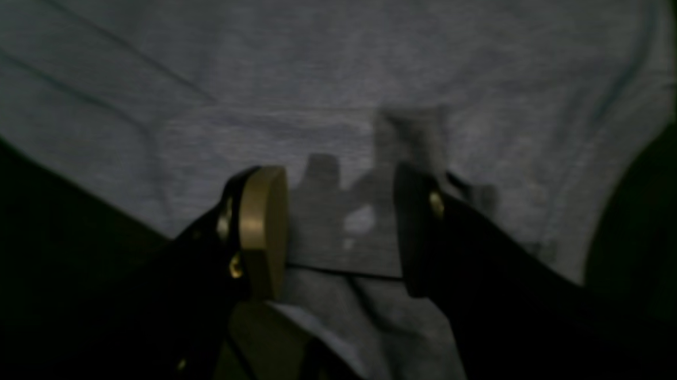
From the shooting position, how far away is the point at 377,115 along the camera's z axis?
172mm

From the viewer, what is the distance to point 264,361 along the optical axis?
17.0 cm

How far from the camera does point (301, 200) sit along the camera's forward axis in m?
0.171

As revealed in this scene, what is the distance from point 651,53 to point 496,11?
8.9cm

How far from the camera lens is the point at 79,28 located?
0.170 m

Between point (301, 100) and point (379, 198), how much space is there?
6.9 cm

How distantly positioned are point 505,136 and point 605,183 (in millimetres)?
63

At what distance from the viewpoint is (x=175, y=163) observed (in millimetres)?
169

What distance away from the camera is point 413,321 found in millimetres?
164

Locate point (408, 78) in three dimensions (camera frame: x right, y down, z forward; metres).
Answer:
(0.039, -0.062, 0.174)

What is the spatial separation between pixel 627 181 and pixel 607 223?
0.026 m

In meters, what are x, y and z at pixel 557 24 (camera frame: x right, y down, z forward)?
(0.123, -0.093, 0.177)

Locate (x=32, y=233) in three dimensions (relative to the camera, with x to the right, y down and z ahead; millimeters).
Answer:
(-168, 24, 170)

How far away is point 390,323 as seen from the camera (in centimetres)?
16.7

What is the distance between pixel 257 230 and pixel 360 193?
99mm

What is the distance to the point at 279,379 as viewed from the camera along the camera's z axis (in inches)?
6.68

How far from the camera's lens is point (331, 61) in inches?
6.87

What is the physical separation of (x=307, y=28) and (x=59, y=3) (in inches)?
5.40
